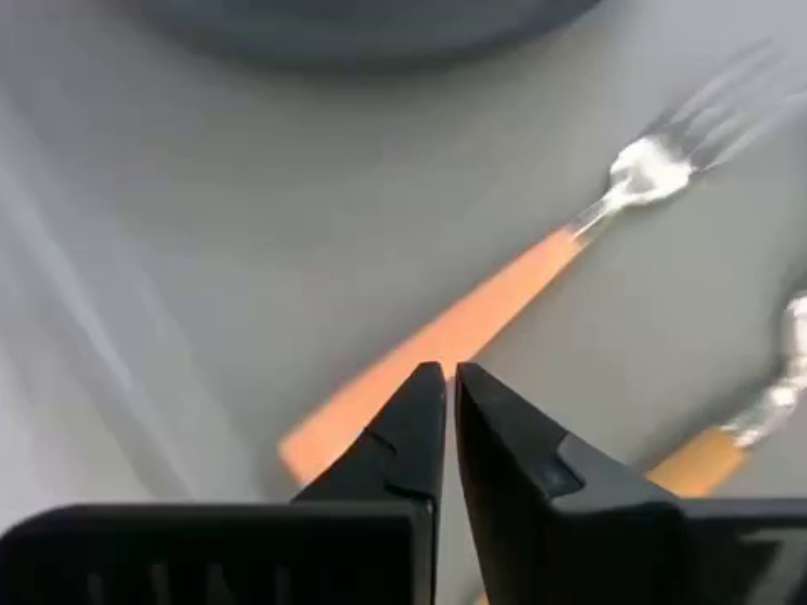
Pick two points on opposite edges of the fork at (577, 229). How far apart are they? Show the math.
Physical size ≈ 21.7 cm
Edges: (284, 460), (779, 70)
Size in the image = √((779 - 284)² + (460 - 70)²) = 630 px
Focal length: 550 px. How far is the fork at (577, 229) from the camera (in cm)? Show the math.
Depth = focal length × physical size / size in the image = 550 × 21.7 / 630 = 18.9 cm
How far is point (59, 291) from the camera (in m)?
0.18
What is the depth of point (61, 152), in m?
0.19
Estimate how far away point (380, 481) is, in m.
0.06
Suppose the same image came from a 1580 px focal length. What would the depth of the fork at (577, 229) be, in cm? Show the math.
Depth = focal length × physical size / size in the image = 1580 × 21.7 / 630 = 54.4 cm
